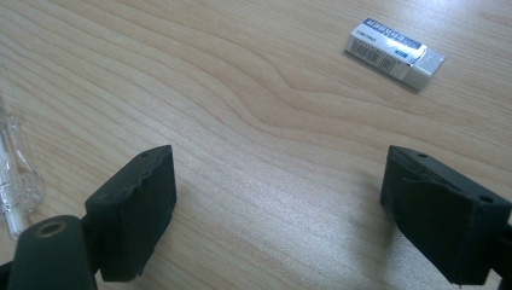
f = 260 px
Would the small dark label near (379, 27) be left of centre in a horizontally flipped copy of this image?
=> yes
If you swept your gaze across the photo from one side edge to the other, which edge, left or right, should you start from to reach the small dark label near (379, 27) as late as possible?
=> left
